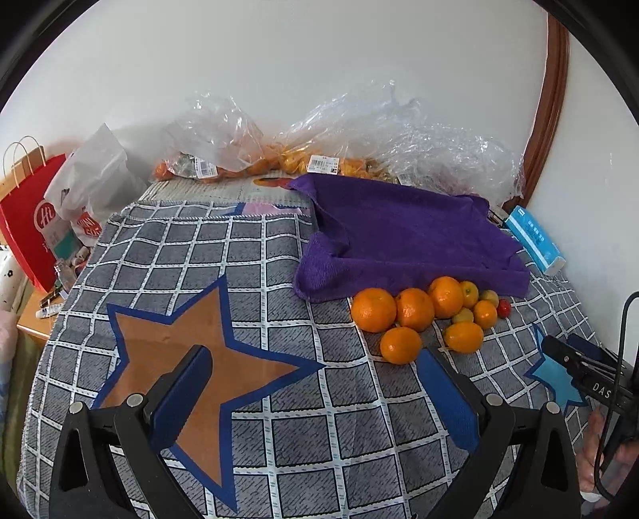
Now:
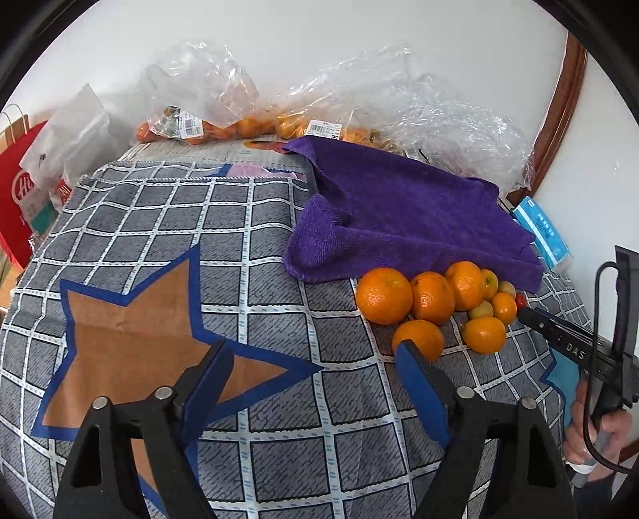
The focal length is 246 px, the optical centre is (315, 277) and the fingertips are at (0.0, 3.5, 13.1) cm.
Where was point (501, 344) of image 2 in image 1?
[479, 345]
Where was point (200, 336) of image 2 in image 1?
[231, 345]
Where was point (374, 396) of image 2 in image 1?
[366, 386]
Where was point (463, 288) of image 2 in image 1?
[442, 299]
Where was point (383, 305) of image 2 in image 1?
[372, 317]
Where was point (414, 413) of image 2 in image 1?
[399, 400]
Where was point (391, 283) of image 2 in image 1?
[378, 299]
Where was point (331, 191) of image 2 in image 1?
[330, 224]
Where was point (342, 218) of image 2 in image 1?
[338, 249]
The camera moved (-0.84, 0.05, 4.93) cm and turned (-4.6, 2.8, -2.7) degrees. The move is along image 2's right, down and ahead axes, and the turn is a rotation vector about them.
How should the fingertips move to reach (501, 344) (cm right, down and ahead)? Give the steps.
In image 1: (479, 345)
Lens distortion: too large to triangulate
Estimated depth ≈ 15.2 cm
Right of the camera ≈ 15.1 cm
Down from the camera ≈ 5.4 cm
Offset = (right, down, depth) − fingertips = (15.1, 5.4, 15.2) − (0.0, 3.5, 13.1) = (15.1, 1.9, 2.1) cm
Would the fingertips close on that exact spot? no
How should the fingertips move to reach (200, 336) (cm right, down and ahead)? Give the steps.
In image 1: (231, 345)
Lens distortion: too large to triangulate
Estimated depth ≈ 13.0 cm
Right of the camera ≈ -6.7 cm
Down from the camera ≈ 3.5 cm
Offset = (right, down, depth) − fingertips = (-6.7, 3.5, 13.0) − (0.0, 3.5, 13.1) = (-6.7, 0.0, -0.1) cm
Would the fingertips close on that exact spot? no
